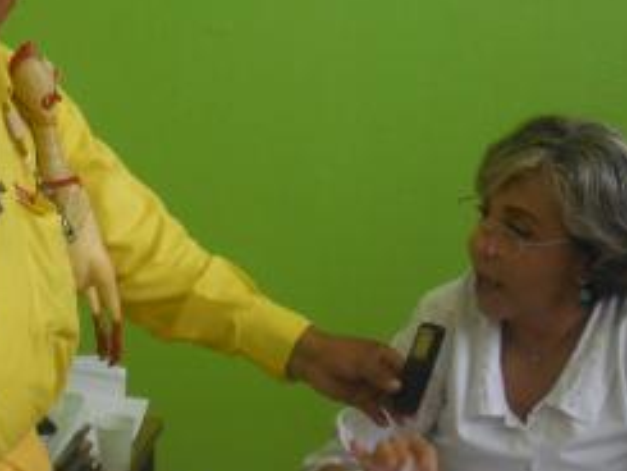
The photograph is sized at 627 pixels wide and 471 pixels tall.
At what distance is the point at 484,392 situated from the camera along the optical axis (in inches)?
66.1

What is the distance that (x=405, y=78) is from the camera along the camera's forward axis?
262 cm

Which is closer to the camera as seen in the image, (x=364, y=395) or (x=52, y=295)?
(x=52, y=295)

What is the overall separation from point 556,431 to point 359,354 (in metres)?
0.31

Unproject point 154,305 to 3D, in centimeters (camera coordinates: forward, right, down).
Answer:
(158, -21, 9)

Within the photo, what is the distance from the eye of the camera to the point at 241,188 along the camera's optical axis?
2707mm

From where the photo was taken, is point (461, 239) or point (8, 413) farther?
point (461, 239)

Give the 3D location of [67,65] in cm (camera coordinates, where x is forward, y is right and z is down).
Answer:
(271, -57, -39)

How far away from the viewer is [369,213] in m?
2.68

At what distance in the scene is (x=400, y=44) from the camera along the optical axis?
2.61 m

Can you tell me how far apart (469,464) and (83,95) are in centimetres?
143

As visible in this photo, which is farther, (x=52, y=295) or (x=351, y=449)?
(x=351, y=449)

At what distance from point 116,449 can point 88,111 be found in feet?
2.76

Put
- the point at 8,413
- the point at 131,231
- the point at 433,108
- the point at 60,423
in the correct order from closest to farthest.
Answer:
the point at 8,413
the point at 131,231
the point at 60,423
the point at 433,108

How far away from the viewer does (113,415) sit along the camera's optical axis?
89.5 inches

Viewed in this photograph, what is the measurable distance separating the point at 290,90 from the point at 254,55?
113mm

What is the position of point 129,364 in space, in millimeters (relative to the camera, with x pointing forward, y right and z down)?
(2781, -438, 307)

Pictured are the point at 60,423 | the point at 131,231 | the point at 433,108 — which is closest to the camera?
the point at 131,231

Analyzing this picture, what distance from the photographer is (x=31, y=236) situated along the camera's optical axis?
1266 mm

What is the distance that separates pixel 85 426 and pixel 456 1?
1.19 m

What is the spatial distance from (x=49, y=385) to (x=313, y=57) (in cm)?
147

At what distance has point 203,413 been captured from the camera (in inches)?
111

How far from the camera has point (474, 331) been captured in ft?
5.70
